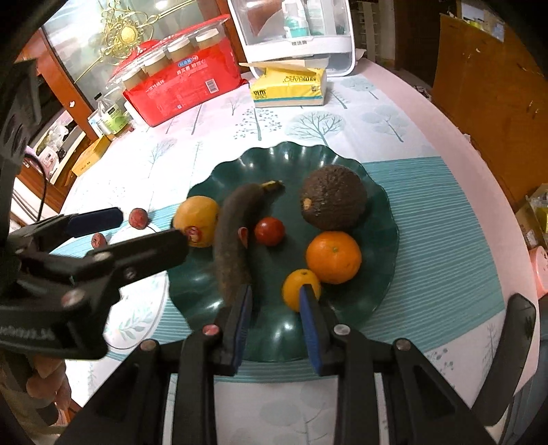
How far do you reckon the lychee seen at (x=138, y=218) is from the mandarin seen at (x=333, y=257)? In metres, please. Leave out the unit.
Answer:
0.264
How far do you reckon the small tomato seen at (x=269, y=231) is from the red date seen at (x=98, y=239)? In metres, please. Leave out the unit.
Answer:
0.304
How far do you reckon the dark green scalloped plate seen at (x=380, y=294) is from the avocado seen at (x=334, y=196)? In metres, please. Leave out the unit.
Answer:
0.085
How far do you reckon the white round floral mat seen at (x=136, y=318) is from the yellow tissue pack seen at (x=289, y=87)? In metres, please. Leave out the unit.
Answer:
0.421
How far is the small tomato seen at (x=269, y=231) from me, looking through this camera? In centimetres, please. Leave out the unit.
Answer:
18.6
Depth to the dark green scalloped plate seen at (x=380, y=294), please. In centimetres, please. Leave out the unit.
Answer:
14.5
